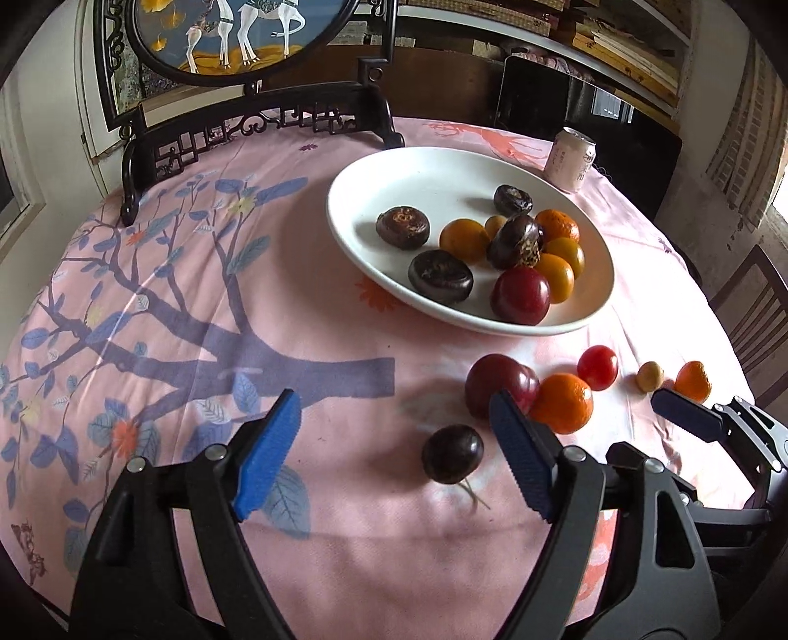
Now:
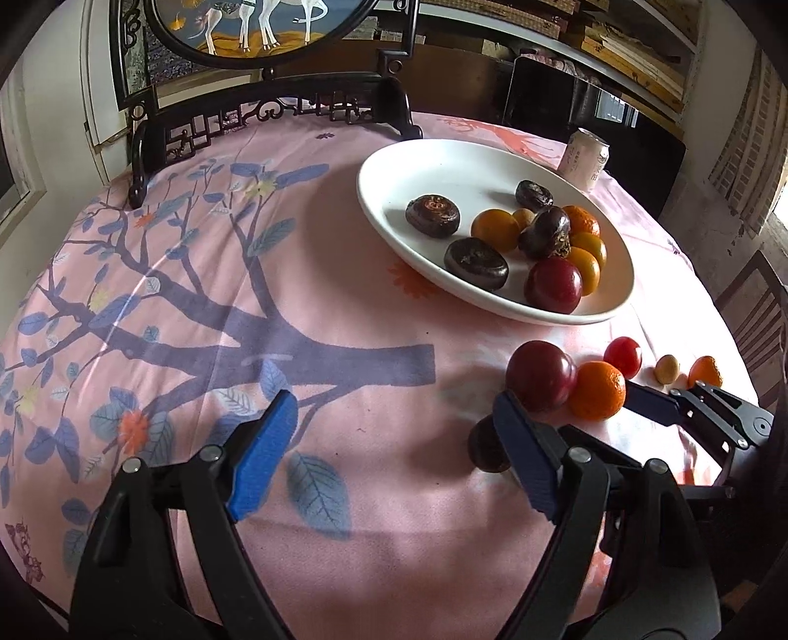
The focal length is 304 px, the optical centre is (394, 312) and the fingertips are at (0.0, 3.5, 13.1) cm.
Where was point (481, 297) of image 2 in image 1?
[438, 311]
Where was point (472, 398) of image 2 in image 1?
[431, 409]
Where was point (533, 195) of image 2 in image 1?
[510, 200]
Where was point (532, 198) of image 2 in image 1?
[510, 203]
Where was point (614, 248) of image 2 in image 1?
[595, 252]
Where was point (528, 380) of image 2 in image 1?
[484, 394]
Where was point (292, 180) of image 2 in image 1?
[272, 196]
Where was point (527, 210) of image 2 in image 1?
[501, 217]
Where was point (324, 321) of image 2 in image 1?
[293, 336]
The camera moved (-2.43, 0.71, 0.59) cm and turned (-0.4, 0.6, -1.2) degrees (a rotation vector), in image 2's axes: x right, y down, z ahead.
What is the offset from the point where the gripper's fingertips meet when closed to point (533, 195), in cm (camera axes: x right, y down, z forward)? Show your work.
Same point in image 1: (510, 200)
Lens distortion: too large to triangulate
Estimated depth ≈ 26.1 cm
Right of the camera ≈ 13.7 cm
Down from the camera ≈ -11.5 cm
Offset = (right, down, depth) − fingertips = (13.7, -11.5, 26.1) − (0.0, 3.5, 13.1) = (13.7, -15.0, 13.0) cm
Between the fingers? no
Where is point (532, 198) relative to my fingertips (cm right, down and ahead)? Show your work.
Same point in image 1: (510, 203)
Lens distortion: too large to triangulate
Estimated depth ≈ 26.2 cm
Right of the camera ≈ 13.6 cm
Down from the camera ≈ -11.3 cm
Offset = (right, down, depth) − fingertips = (13.6, -11.3, 26.2) − (0.0, 3.5, 13.1) = (13.6, -14.8, 13.1) cm
Between the fingers? no
